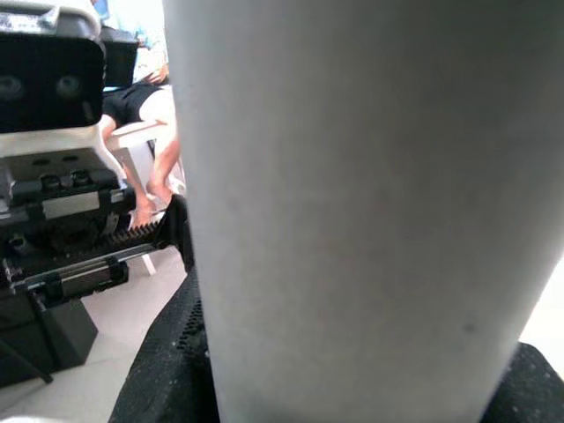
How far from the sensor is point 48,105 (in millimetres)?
134

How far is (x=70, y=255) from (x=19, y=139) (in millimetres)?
52

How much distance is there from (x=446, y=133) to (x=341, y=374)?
4.1 cm

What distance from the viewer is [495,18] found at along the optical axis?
1.47 inches

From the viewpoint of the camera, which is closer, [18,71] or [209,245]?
[209,245]

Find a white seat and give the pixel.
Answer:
[132,137]

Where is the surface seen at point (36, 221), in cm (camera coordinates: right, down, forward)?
(-9.9, 0.5, 14.4)

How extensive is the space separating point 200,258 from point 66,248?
0.413 feet

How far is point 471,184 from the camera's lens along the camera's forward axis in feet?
0.15

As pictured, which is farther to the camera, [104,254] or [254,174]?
[104,254]

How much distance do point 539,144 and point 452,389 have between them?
42 mm

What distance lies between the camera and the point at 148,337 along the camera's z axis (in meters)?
0.07

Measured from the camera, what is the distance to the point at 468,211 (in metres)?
0.05

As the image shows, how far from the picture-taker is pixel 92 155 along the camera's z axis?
16.3cm

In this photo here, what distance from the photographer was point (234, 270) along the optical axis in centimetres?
5.6

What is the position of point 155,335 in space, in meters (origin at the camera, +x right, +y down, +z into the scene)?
(-0.023, 0.024, 0.066)

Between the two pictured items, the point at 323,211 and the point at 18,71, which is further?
the point at 18,71

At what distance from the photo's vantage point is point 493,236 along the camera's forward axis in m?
0.05
